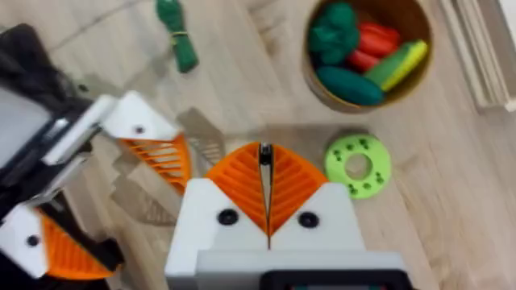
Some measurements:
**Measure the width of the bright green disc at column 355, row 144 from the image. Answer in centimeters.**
8.8 centimeters

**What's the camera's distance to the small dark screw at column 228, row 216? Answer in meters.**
0.146 meters

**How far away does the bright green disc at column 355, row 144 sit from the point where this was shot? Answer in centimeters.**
39.7 centimeters

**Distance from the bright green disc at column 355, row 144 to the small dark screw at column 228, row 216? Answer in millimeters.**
291 millimeters

